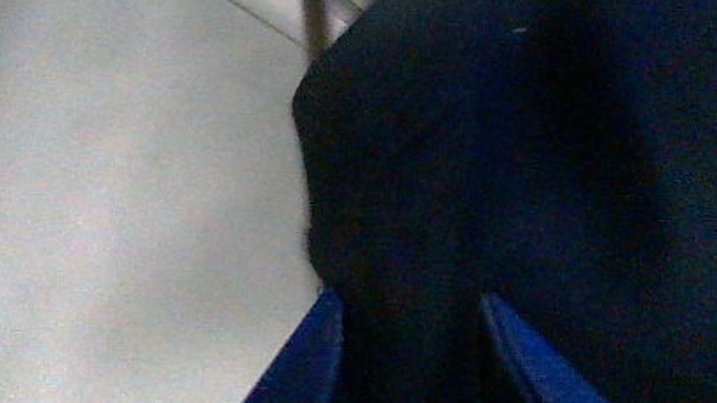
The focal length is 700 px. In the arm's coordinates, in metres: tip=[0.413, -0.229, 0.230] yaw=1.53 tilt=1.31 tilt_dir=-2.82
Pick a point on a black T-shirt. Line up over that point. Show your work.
Black T-shirt: at (616, 103)
Where the gripper would land: (406, 308)
Gap right in the image ≈ 0.022 m
Gap up in the image ≈ 0.045 m
Image right, in the arm's axes = (cos(yaw), sin(yaw)) = (cos(1.53), sin(1.53)) = (0.041, 0.999)
Image up, in the arm's axes = (-sin(yaw), cos(yaw)) = (-0.999, 0.041)
Move = gap right × image right + gap up × image up = 0.022 × (0.041, 0.999) + 0.045 × (-0.999, 0.041) = (-0.044, 0.024) m
New position = tip + move = (0.413, -0.229) + (-0.044, 0.024) = (0.369, -0.205) m
Length of the move = √((-0.044)² + 0.024²) = 0.050 m
Lined up before moving (within 0.02 m)? 0.050 ≥ 0.02, so no
